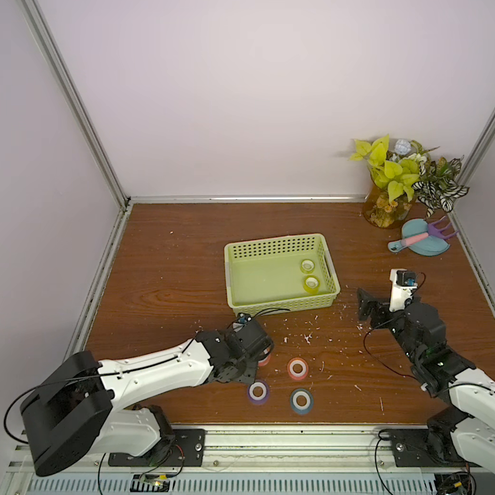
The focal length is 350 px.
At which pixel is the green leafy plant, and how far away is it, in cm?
(431, 184), 91.3 cm
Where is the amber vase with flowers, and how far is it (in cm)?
(383, 212), 110.4 cm
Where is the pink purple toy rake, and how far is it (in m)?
(432, 231), 1.133 m
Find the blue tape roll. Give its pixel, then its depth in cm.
(301, 399), 81.3 cm
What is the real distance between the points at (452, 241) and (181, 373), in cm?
96.4
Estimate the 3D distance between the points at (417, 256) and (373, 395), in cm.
45.5
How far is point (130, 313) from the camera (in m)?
0.98
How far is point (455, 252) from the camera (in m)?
1.10
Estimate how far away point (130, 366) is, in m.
0.49
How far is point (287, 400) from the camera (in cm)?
80.8
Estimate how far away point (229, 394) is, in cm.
82.5
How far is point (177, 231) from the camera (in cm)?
114.9
